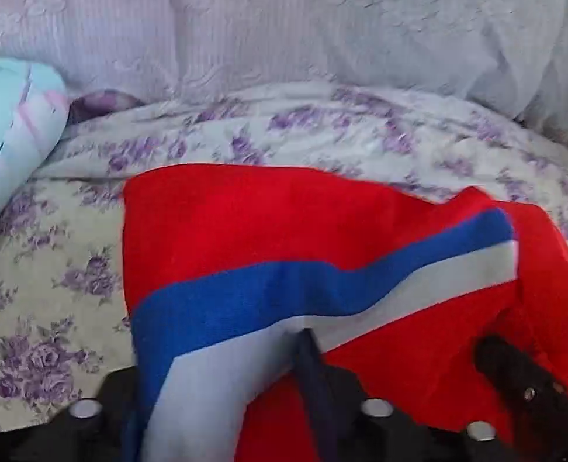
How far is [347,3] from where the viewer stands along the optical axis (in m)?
0.31

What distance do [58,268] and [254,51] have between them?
0.942 ft

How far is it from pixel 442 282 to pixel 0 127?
35.1 cm

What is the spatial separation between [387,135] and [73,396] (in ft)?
1.15

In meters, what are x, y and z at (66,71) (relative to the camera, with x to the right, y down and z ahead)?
(-0.243, -0.192, 0.332)

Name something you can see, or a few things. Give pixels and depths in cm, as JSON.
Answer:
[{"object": "floral bedsheet", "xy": [47, 335], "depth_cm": 20.3}, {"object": "red pants", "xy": [292, 231], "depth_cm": 16.9}]

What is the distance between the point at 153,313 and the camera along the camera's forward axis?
0.14m

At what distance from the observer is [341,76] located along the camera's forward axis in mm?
358

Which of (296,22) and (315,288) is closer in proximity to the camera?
(315,288)

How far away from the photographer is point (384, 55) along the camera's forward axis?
340 mm

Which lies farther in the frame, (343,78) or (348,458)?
(343,78)

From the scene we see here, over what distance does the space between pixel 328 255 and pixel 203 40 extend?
11.81 inches

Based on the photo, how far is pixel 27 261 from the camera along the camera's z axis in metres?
0.24

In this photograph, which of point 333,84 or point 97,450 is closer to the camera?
point 97,450

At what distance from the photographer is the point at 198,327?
0.13 m

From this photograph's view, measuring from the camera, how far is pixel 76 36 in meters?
0.31

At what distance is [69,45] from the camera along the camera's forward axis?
0.31 metres

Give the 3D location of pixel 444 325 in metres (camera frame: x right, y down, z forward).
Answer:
(0.067, 0.037, 0.134)
